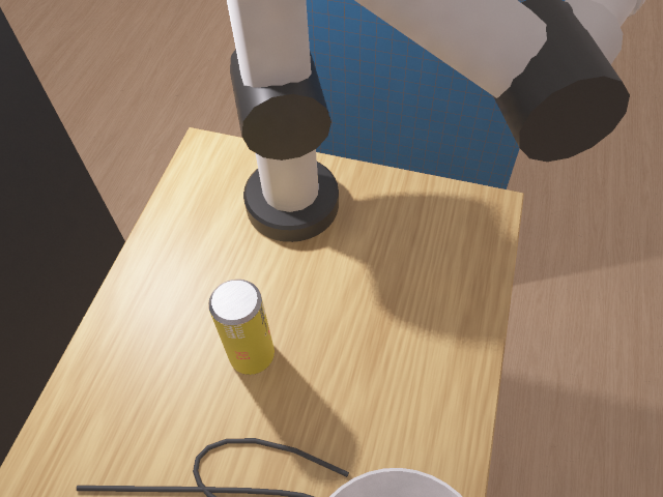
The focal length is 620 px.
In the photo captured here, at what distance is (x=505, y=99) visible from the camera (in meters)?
0.52

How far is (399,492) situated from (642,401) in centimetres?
109.0

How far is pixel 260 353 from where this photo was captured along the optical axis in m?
0.69

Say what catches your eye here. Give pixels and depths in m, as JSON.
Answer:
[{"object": "can", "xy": [242, 325], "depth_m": 0.623}]

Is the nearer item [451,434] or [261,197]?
[451,434]

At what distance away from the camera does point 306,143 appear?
0.69 metres

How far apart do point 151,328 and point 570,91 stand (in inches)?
21.32

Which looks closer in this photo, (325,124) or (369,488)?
(369,488)

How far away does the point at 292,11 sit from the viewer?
1.896ft

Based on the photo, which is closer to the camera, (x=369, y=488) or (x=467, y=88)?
(x=369, y=488)

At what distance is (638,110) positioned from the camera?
2.01 meters

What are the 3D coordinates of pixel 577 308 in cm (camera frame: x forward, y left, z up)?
(161.2, -65.2, -15.8)

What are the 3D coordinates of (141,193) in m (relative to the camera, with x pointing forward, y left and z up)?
(1.863, 0.554, 0.162)

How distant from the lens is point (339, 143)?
1.31 m

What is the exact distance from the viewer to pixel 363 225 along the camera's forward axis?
0.84 m

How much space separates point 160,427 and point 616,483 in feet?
3.66

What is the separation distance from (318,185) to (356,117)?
0.44 m

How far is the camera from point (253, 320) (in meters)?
0.63
